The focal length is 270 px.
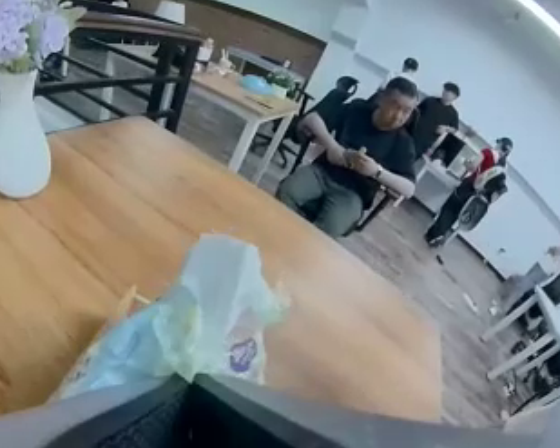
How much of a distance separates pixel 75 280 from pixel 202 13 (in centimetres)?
573.6

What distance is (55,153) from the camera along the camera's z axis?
17.36 inches

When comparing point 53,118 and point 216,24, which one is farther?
point 216,24

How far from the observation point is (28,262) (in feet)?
0.863

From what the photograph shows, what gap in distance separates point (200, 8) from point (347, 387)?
590.7cm

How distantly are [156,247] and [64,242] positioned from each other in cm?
14.7

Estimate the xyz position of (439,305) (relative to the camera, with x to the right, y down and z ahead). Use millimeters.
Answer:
(1642, 779, 2707)

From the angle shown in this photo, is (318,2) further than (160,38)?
Yes

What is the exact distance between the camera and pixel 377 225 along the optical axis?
330.2 cm

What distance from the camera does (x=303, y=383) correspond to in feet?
1.212

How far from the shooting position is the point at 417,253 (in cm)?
333.9

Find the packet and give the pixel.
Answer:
[203,305]

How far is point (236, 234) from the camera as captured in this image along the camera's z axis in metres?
0.535

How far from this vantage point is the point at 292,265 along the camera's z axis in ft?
1.816

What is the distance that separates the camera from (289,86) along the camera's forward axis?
1.911 meters

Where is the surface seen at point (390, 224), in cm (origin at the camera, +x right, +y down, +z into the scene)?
(139.8, -0.9, 356.3)

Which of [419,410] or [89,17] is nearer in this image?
[419,410]

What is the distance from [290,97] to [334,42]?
2.888 meters
